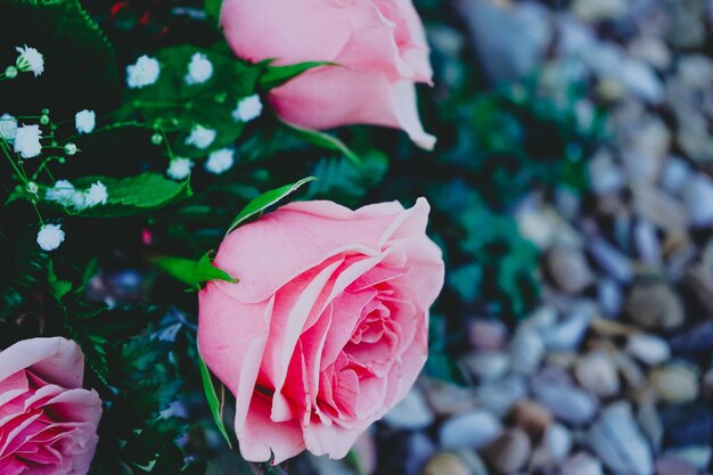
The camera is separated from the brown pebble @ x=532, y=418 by 50 cm.
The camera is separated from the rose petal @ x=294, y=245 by 34 cm.
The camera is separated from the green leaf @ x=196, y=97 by 37 cm.
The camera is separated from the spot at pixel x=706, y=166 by 61 cm.
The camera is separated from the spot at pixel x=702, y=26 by 67 cm.
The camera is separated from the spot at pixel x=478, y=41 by 61 cm.
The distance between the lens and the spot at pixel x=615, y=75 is 64 cm.
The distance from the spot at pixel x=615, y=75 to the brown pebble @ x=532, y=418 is 22 cm.
